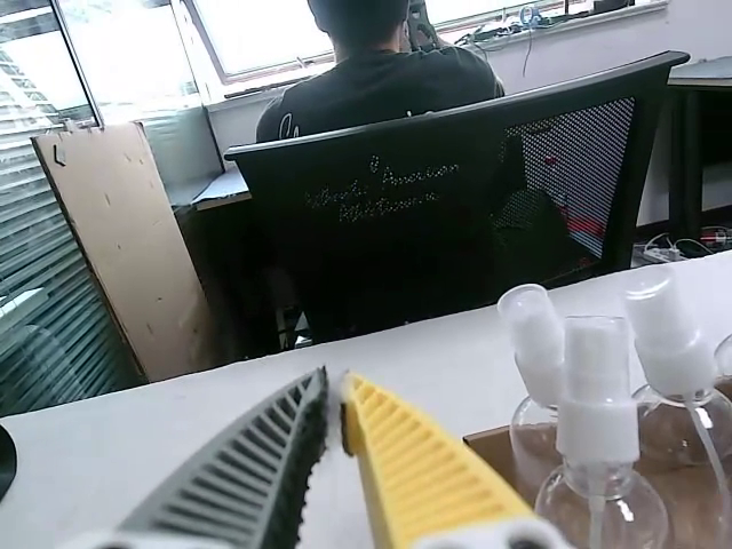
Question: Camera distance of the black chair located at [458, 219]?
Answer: Somewhere near 0.599 m.

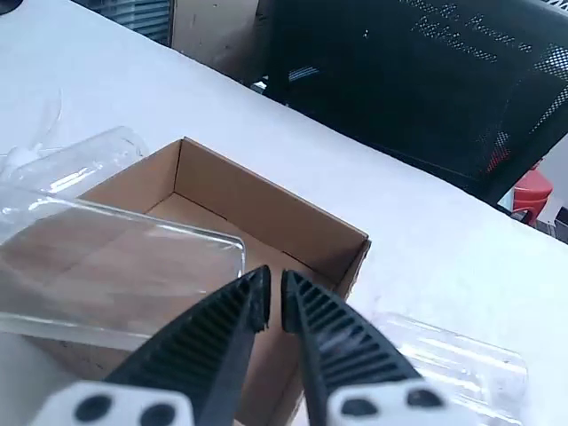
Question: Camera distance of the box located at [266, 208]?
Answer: Somewhere near 0.298 m.

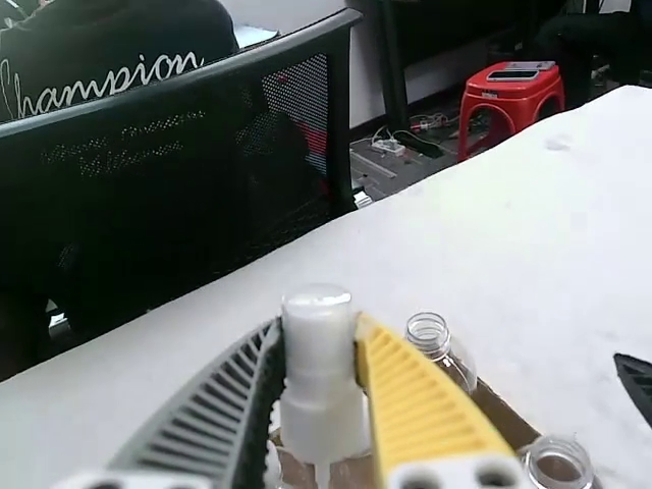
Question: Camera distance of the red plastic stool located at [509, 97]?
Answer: Somewhere near 1.447 m.

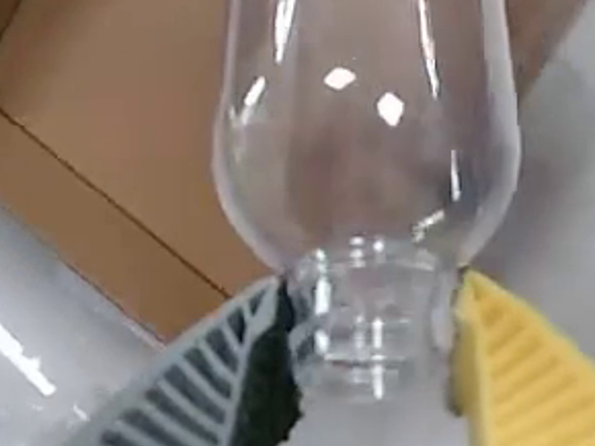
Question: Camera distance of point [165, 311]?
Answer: Somewhere near 0.244 m.

